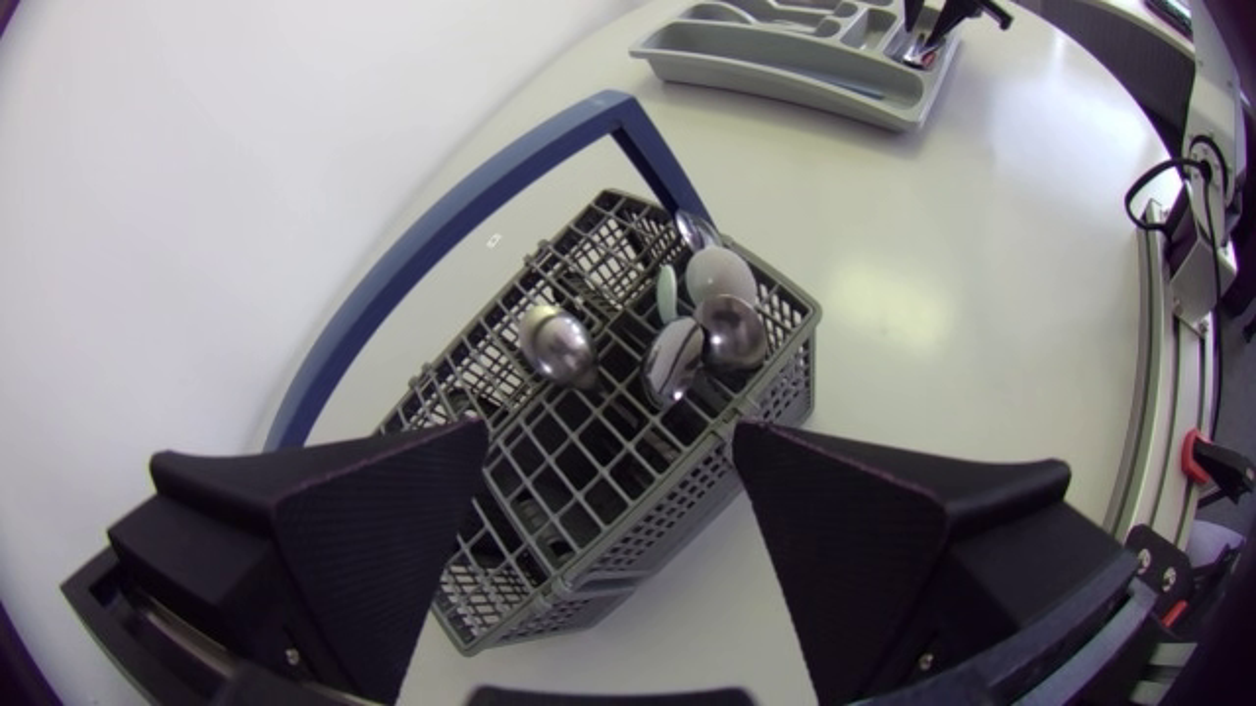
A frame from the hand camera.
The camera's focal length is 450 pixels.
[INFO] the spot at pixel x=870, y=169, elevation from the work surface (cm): 0.0
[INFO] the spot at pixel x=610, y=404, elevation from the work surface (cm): 11.8
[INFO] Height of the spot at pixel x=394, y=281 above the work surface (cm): 21.6
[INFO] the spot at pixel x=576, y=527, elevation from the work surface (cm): 11.5
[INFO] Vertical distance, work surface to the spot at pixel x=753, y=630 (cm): 0.0
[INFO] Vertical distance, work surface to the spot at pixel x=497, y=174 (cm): 21.5
